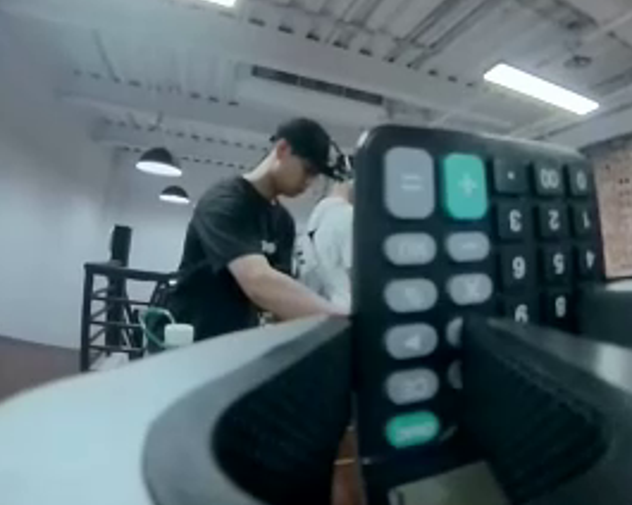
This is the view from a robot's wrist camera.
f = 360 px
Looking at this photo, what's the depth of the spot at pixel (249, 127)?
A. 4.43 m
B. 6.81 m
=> A
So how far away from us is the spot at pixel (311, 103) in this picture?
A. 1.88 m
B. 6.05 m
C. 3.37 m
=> C
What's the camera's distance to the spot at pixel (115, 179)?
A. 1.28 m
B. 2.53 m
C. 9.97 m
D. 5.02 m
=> D
